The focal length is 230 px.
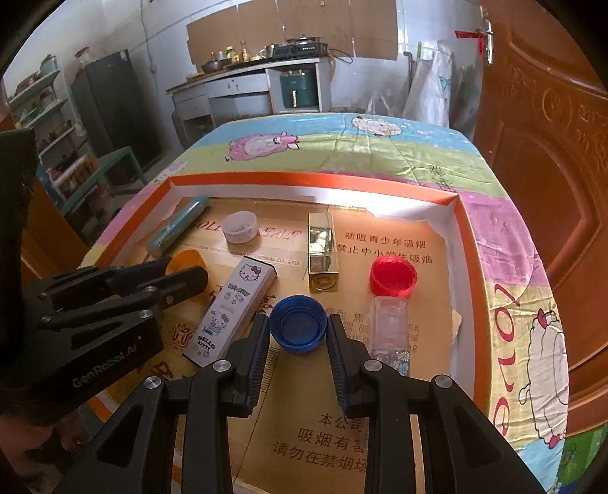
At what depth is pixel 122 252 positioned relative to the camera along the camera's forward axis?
18.6 centimetres

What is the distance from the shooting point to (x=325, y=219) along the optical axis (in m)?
0.169

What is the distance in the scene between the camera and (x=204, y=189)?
9.15 inches

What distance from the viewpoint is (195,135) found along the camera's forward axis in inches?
65.53

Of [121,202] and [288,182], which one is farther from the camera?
[121,202]

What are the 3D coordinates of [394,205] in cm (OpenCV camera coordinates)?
(7.9, -4.6, 18.1)

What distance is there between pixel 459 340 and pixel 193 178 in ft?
0.913

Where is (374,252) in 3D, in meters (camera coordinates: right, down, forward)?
(0.054, -0.005, 0.165)

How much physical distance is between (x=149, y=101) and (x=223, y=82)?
1.382m

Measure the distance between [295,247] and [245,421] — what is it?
126 millimetres

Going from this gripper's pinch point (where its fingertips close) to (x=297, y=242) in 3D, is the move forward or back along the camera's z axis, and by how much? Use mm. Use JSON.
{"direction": "forward", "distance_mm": 51}

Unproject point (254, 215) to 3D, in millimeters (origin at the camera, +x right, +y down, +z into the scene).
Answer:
(-38, -37, 190)

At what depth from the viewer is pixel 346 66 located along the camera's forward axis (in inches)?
50.68

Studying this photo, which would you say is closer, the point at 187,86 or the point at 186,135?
the point at 187,86

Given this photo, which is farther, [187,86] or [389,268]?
[187,86]

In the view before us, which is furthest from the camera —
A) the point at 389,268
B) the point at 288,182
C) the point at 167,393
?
the point at 288,182

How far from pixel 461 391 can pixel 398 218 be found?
155mm

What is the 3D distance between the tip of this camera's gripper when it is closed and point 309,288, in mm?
28

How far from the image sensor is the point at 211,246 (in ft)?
0.615

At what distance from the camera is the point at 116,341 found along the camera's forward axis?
0.202 ft

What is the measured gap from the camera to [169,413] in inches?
2.25

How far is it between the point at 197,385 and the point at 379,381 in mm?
60

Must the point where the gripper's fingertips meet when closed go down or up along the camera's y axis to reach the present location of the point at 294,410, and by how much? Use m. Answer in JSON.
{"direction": "down", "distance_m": 0.043}

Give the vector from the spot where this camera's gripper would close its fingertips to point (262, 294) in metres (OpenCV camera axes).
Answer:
(-0.024, -0.015, 0.015)

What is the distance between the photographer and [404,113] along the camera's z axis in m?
1.112

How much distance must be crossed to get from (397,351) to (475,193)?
0.228 metres

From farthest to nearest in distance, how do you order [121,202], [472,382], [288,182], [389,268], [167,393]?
[121,202], [288,182], [389,268], [472,382], [167,393]
